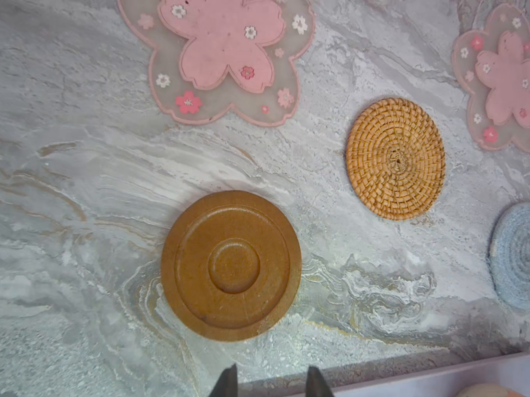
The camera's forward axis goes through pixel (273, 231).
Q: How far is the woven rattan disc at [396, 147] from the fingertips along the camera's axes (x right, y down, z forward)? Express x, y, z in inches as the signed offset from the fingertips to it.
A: (4.6, -4.9, 6.1)
